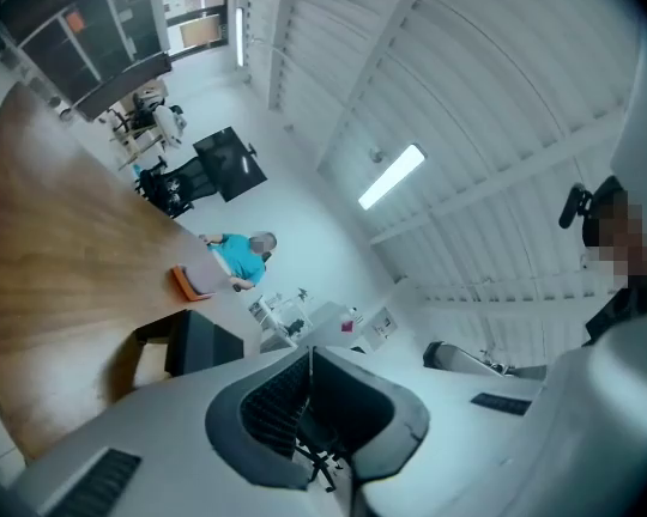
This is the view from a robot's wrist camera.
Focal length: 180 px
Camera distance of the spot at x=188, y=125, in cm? 227.6
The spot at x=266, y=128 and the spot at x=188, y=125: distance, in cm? 146.3
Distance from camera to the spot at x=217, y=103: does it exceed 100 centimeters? yes
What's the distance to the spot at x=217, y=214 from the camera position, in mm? 2487
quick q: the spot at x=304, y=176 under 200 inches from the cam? yes
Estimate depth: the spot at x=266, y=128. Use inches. 111.9
